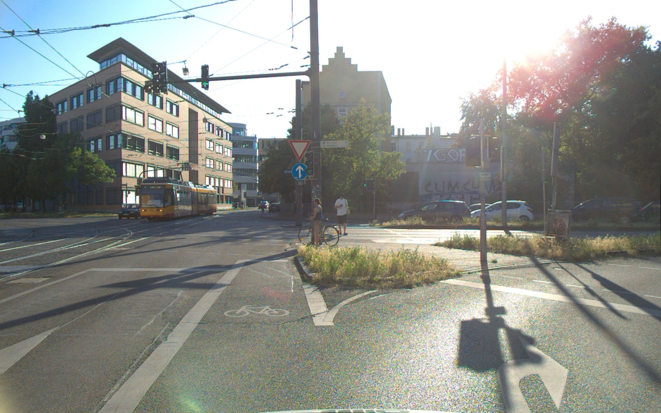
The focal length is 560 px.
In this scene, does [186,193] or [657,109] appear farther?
[186,193]

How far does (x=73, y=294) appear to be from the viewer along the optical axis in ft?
28.2

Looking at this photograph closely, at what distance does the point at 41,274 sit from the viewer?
34.4 feet

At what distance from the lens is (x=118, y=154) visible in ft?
239

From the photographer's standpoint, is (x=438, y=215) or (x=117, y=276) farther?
(x=438, y=215)

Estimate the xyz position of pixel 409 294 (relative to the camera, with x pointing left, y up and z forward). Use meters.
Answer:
(-1.20, -1.41, 9.08)

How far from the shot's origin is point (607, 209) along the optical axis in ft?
93.3

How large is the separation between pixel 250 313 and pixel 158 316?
1178 millimetres

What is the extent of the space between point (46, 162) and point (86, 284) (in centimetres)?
6000

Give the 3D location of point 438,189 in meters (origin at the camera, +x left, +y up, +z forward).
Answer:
(-10.16, 1.25, 54.91)

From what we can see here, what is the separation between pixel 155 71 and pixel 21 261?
9834mm

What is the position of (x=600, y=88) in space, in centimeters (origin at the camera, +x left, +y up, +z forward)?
(-2836, 1172, 5964)

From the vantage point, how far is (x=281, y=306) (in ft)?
25.4

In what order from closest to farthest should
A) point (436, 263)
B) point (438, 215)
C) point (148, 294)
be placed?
point (148, 294) → point (436, 263) → point (438, 215)

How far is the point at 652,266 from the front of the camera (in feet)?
42.8

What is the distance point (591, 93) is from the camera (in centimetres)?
6001

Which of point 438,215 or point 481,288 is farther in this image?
point 438,215

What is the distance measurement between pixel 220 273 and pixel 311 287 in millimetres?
2628

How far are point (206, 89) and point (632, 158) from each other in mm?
40042

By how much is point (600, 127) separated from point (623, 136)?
3568 millimetres

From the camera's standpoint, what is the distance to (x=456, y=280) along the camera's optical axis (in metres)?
10.7

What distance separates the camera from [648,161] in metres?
42.3

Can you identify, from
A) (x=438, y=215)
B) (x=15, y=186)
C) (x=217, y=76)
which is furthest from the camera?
(x=15, y=186)
